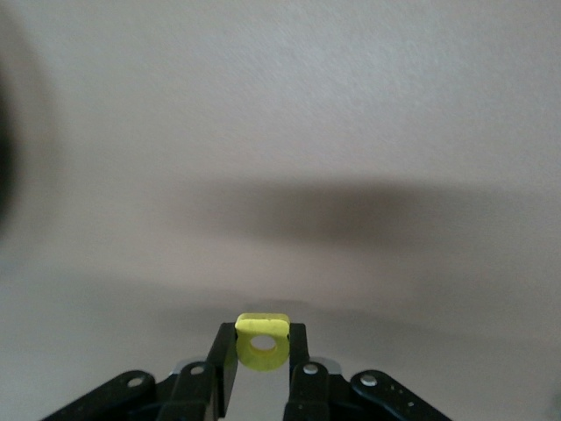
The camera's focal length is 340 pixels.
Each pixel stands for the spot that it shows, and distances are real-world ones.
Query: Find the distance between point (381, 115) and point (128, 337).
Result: 19.1 cm or so.
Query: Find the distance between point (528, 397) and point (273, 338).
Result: 13.6 cm or so.
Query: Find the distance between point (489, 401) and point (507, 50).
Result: 17.1 cm or so.
